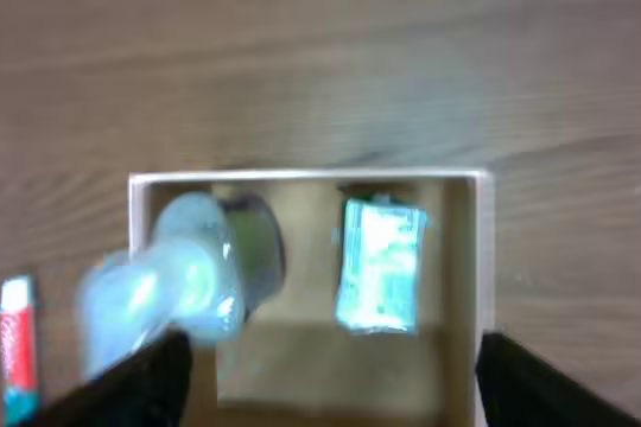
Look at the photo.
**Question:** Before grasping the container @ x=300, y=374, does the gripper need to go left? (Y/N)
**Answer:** Y

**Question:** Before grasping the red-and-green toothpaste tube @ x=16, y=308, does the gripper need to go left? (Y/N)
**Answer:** Y

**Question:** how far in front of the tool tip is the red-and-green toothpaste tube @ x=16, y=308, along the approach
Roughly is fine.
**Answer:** 0.18m

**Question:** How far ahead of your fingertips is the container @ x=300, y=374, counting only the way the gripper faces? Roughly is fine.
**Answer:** 0.15m

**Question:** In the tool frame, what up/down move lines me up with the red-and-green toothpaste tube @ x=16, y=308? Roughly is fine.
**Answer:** 0.13m down

